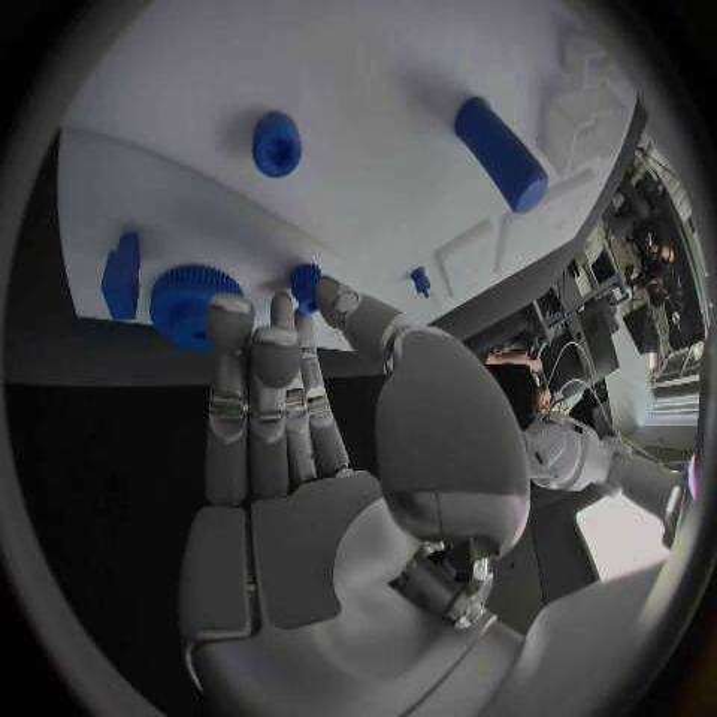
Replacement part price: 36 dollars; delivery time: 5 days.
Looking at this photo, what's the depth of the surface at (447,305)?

27.0 centimeters.

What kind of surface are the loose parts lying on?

A white tabletop or tray

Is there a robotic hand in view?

Yes, a grey robotic hand is in view.

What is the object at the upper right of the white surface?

A blue cylindrical rod

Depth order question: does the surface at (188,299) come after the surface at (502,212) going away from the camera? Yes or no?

No.

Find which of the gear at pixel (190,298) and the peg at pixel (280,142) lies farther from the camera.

The gear.

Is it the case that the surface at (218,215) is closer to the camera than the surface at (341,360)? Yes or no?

Yes.

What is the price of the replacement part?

36 dollars

